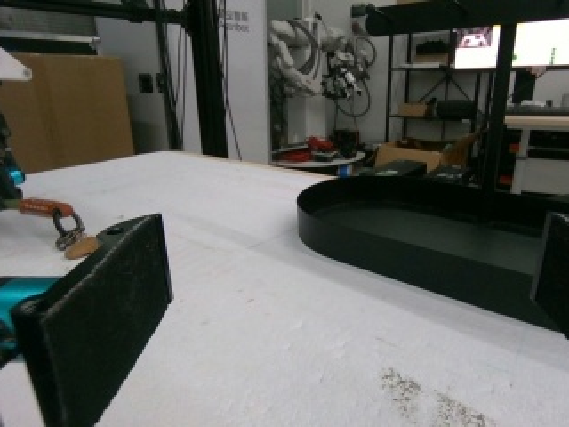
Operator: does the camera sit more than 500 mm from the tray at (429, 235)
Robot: No.
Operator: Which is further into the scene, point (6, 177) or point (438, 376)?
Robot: Point (6, 177) sits farther back.
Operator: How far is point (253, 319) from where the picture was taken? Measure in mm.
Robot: Close to 220 mm.
